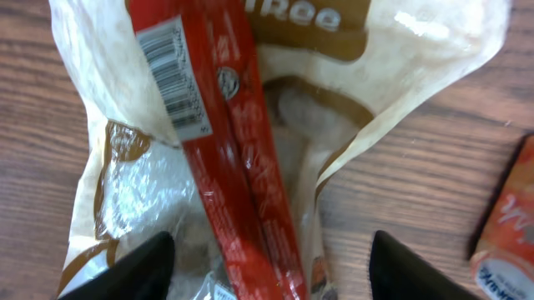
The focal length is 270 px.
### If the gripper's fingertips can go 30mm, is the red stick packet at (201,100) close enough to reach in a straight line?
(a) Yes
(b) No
(b) No

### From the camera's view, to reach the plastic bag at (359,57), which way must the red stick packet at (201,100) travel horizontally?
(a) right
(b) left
(a) right

